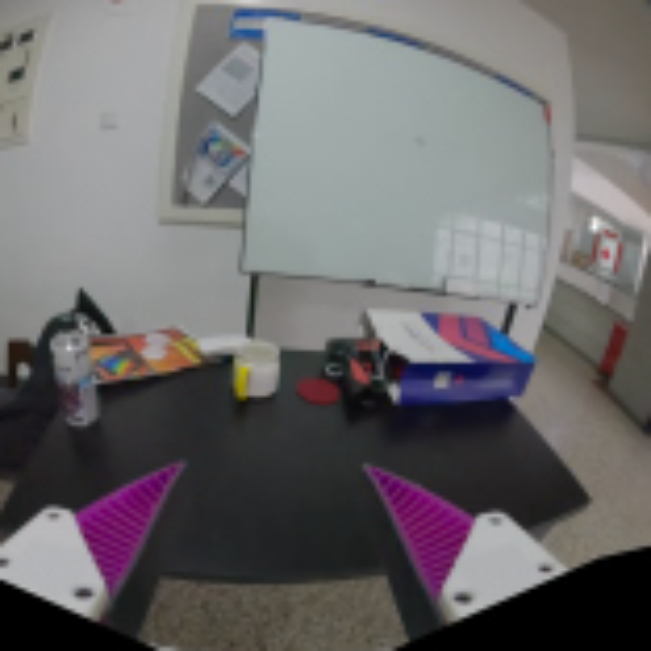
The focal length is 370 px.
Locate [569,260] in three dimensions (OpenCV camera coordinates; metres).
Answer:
(3.468, -0.901, 4.179)

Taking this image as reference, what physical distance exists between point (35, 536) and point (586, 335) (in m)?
5.04

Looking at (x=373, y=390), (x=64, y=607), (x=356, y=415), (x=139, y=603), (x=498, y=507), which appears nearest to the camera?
(x=64, y=607)

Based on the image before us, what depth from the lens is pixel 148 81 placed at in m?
1.12

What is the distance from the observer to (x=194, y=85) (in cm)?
116.6

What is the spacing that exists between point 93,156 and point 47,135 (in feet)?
0.95

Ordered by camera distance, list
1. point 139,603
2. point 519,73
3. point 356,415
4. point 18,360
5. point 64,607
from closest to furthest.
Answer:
point 64,607 → point 139,603 → point 356,415 → point 18,360 → point 519,73

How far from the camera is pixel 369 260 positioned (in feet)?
3.79

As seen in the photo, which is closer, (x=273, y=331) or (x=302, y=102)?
(x=302, y=102)

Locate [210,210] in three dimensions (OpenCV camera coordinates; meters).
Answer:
(-0.458, -0.474, 1.390)

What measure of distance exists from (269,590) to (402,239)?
1.26m

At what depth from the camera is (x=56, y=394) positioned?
679 millimetres

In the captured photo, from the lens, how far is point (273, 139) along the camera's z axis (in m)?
0.99

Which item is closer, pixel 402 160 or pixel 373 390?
pixel 373 390

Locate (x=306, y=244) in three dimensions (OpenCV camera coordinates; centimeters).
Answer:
(-5.4, -25.0, 110.2)

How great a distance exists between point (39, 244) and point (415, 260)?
63.65 inches

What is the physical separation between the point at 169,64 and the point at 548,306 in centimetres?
505.6

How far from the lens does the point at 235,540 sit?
384 millimetres

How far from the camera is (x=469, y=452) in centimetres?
62.6

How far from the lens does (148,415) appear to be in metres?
0.56

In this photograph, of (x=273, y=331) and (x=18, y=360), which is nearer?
(x=18, y=360)

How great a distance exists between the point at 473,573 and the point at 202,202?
1516 mm

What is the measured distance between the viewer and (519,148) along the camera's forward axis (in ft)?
3.79
